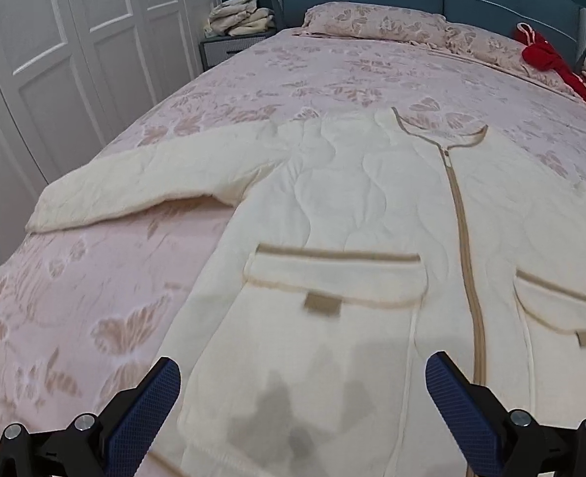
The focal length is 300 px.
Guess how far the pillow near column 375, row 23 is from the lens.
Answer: 109.9 centimetres
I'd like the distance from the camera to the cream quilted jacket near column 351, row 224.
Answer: 31.3 centimetres
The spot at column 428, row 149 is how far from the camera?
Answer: 42.1 centimetres
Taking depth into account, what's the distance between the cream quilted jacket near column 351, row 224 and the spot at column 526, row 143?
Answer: 52.0 centimetres
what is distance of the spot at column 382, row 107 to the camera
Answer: 57.7 centimetres
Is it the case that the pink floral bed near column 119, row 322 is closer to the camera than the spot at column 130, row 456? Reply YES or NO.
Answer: NO
